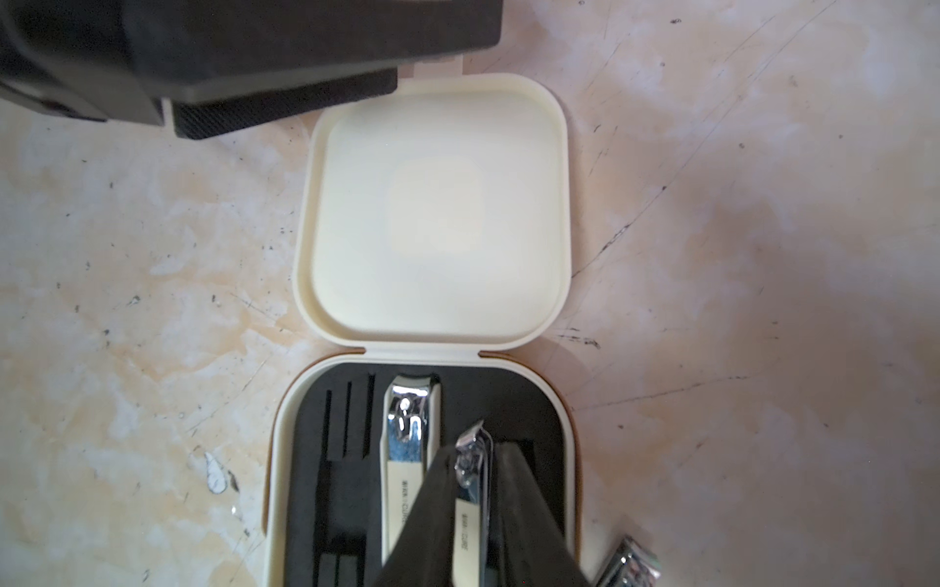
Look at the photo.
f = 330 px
1. side-to-side offset of the lid at x=437, y=214 from fingertips
(Unit: centimeters) Just the number. Positive means right.
-1.5
2. Where does the lid at x=437, y=214 lie vertically with respect to the gripper's line of approach, according to the wrist camera? (Unit: centimeters) Just the number. Count up as positive.
+5.3
3. Looking at this frame, how far are the fingertips from the black tray at x=509, y=397? (Unit: centimeters) Just the number.
3.1
4. Compute the distance along the gripper's forward axis from the finger tips to the lid at x=437, y=214. (Unit: centimeters) Just the number.
7.4
